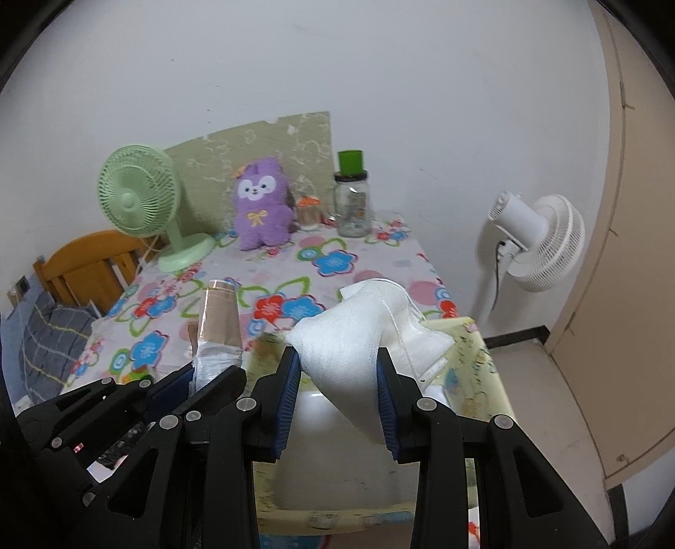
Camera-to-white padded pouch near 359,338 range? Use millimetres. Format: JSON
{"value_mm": 112}
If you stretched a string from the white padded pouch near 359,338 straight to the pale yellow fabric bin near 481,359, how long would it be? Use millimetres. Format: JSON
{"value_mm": 129}
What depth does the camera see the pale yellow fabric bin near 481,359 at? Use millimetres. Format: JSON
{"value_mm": 178}
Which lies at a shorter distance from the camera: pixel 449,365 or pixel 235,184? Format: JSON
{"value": "pixel 449,365"}
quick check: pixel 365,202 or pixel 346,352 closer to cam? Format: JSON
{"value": "pixel 346,352"}
